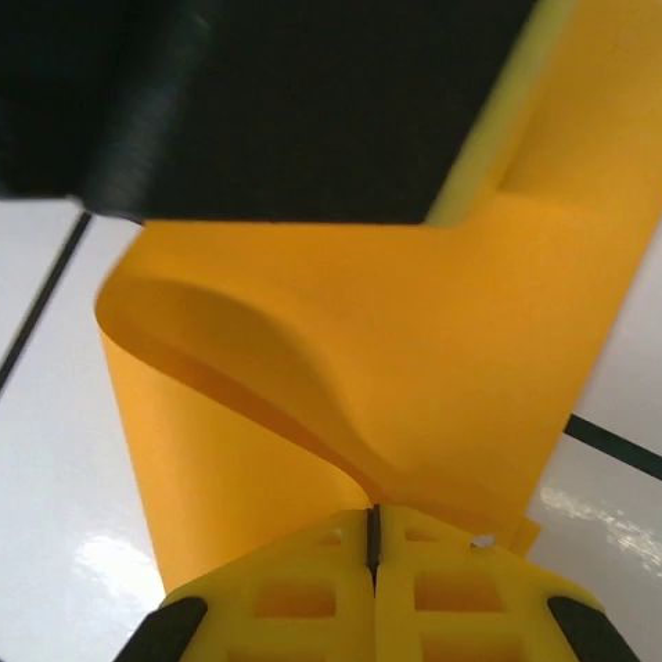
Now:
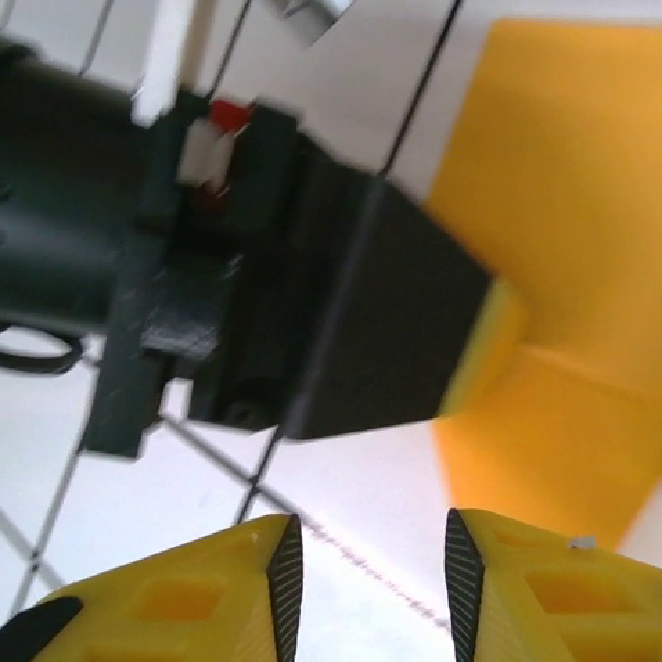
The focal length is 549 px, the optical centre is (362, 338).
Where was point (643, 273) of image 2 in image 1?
[502, 283]
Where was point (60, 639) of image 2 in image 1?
on the gripper
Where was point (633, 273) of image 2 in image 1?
[489, 282]
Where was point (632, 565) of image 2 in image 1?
on the gripper
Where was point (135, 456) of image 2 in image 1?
moved
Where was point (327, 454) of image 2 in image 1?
[23, 537]
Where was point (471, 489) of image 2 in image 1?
hidden
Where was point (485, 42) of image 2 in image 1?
out of view
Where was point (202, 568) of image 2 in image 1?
on the gripper
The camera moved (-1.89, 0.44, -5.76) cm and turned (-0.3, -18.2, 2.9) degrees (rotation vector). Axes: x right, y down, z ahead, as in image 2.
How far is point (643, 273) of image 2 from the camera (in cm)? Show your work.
Match in image 1: (502, 283)
Lens distortion: small
Without the rotation = (502, 283) rotated by (0.3, 18.2, -2.9) degrees = (708, 259)
Shift in x = 708 - 643 = 65 px
Pixels from centre = 708 - 362 = 346 px
Depth = (focal length · move right - pixels from centre · move ahead) / shift = (549 · (-1.89) - 346 · (-5.76)) / 65 = (-1037.61 - (-1992.96)) / 65 = 955.35 / 65 = 14.7 cm
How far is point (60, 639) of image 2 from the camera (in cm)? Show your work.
Match in image 1: it moves with the camera, so can't triangulate
Estimated depth ≈ 5.6 cm
